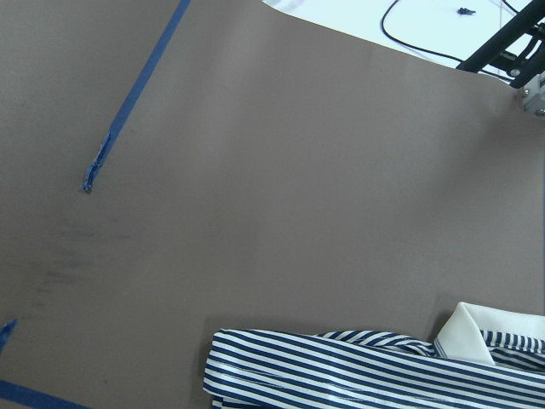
From where the picture was taken, the shirt @ 358,367 is about 28.6 centimetres away.
A straight line from point 48,359 to the shirt @ 358,367 would be 21.4 centimetres long.
Comparing how far point 93,188 and point 378,79 are from the camera, the farther is point 378,79.
Between point 527,347 and point 169,275, the distance is 28.8 centimetres.
Looking through the camera, point 527,347 is about 31.5 centimetres away.
From the camera's viewpoint, the farther of point 283,96 and point 169,275 is point 283,96.
